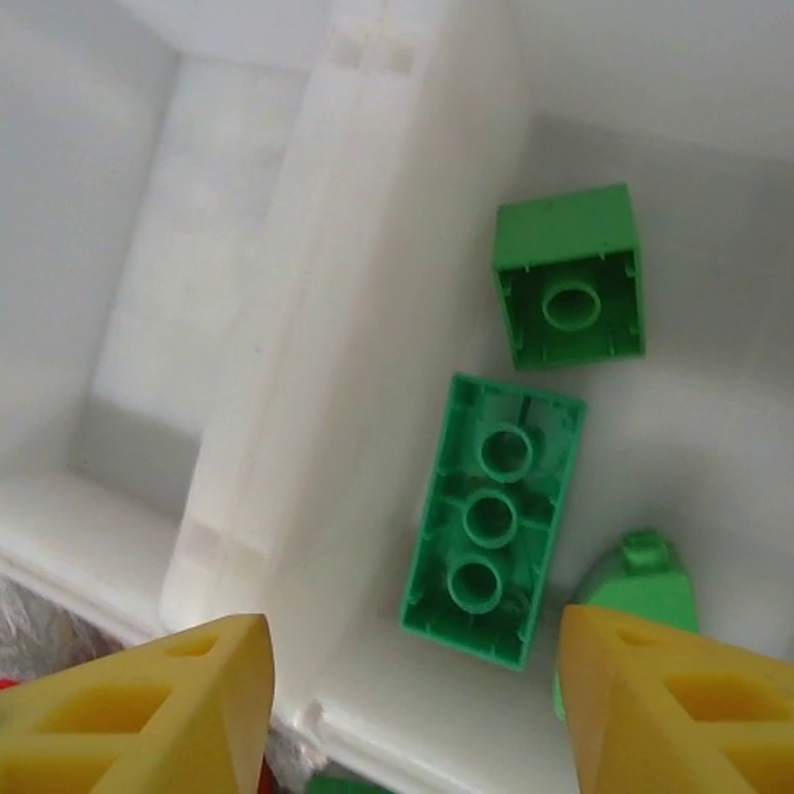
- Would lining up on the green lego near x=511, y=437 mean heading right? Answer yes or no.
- Yes.
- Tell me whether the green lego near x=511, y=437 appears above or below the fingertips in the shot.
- Above.
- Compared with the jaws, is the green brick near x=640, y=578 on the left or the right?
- Right.
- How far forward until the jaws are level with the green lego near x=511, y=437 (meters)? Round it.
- 0.06 m.
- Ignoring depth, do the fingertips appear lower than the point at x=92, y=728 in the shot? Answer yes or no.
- No.
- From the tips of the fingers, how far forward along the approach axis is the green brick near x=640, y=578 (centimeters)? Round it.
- 4 cm.
